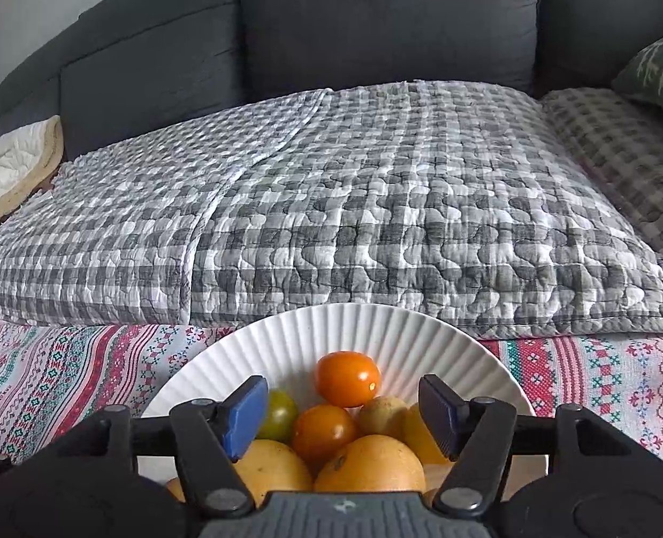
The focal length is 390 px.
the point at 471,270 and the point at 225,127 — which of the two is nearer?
the point at 471,270

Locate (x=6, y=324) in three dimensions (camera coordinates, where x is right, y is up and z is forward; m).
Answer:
(-0.430, -0.065, 0.392)

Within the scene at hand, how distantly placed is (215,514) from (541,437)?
0.240ft

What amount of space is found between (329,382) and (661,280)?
226mm

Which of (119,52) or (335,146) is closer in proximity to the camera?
(335,146)

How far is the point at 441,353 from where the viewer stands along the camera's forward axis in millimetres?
200

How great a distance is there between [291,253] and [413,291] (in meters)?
0.09

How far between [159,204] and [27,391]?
231 mm

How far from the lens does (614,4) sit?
0.43 m

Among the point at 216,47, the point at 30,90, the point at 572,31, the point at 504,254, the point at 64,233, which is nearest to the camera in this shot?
the point at 504,254

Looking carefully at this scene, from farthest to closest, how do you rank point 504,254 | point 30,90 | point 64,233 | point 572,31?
point 30,90 > point 572,31 > point 64,233 > point 504,254

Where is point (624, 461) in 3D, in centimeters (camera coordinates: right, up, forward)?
(5.5, -3.5, 5.3)

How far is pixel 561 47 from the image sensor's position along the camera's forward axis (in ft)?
1.69

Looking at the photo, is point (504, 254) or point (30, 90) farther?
point (30, 90)

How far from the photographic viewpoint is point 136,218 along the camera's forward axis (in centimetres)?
35.4

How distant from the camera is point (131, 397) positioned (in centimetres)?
25.9

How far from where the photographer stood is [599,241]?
0.22 metres

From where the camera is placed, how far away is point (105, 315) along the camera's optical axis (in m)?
0.33

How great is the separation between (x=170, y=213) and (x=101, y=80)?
741 millimetres

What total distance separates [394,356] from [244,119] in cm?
53.6

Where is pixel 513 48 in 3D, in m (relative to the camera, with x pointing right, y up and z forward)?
(0.299, 0.374, 0.541)

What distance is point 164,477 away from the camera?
16.5cm

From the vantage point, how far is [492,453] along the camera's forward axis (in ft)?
0.22
